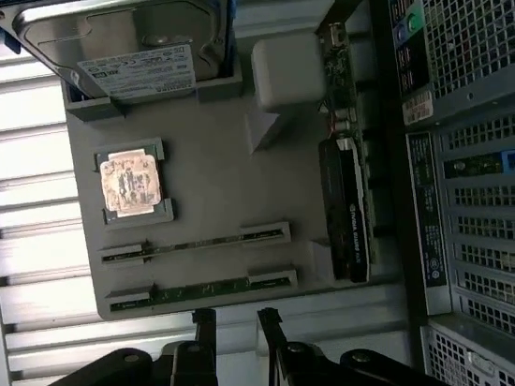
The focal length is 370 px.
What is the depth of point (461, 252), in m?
0.27
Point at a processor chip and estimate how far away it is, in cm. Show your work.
Pixel: (128, 175)
Edge pixels: (125, 152), (136, 215)
Apparent size = √((136 − 125)² + (215 − 152)²) = 64 px
Real size ≈ 4.8 cm
Distance = focal length × real size / apparent size = 370 × 4.8 / 64 = 27.8 cm
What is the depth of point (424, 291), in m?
0.29
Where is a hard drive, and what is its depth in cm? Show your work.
Pixel: (133, 42)
Edge pixels: (20, 43), (229, 39)
Apparent size = √((229 − 20)² + (43 − 39)²) = 209 px
Real size ≈ 10.8 cm
Distance = focal length × real size / apparent size = 370 × 10.8 / 209 = 19.1 cm
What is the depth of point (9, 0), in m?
0.15
